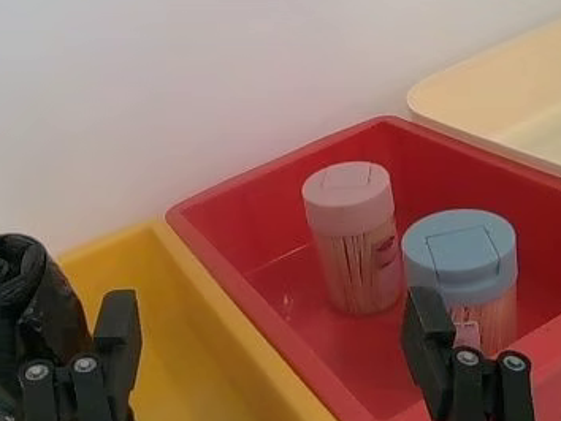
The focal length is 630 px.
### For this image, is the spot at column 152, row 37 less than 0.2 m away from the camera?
No.

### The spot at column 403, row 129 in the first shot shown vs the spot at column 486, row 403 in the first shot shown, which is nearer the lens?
The spot at column 486, row 403 in the first shot shown.

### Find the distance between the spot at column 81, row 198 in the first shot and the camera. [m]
Around 0.416 m.

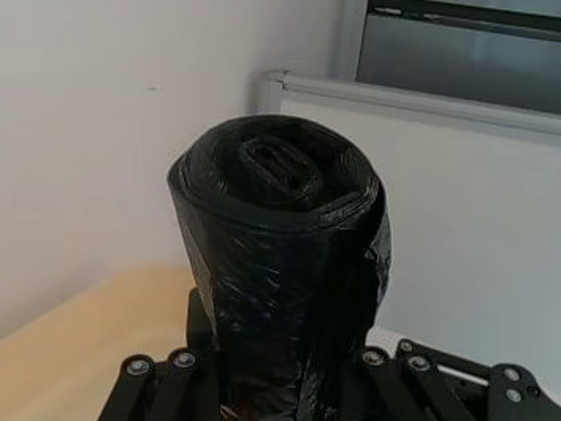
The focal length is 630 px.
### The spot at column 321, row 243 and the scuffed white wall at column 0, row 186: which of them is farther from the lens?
The scuffed white wall at column 0, row 186.

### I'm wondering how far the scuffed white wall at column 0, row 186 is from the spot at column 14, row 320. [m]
Around 0.122 m.

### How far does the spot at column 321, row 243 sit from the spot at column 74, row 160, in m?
Around 0.437 m.

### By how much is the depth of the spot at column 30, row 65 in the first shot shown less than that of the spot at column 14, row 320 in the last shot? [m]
0.142 m.

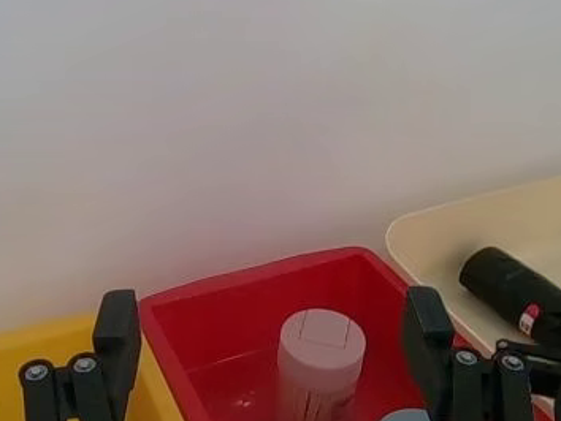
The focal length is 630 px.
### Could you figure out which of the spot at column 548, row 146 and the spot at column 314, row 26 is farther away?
The spot at column 548, row 146.

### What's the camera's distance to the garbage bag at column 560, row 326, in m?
Around 0.436 m.

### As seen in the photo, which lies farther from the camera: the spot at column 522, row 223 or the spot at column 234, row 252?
The spot at column 522, row 223.

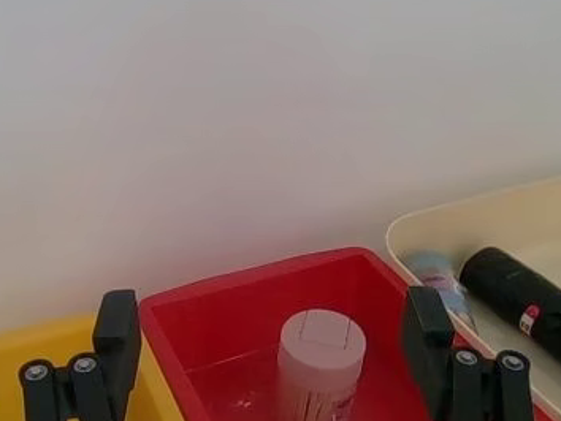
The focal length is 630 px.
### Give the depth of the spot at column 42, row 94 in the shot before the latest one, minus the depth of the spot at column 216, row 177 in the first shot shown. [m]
-0.113 m.

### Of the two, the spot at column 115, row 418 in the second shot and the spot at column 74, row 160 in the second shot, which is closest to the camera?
The spot at column 115, row 418 in the second shot.

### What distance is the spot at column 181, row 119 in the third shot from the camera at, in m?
Around 0.391 m.

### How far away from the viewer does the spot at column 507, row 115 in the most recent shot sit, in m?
Around 0.527 m.

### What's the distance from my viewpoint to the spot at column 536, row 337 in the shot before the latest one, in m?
Around 0.453 m.

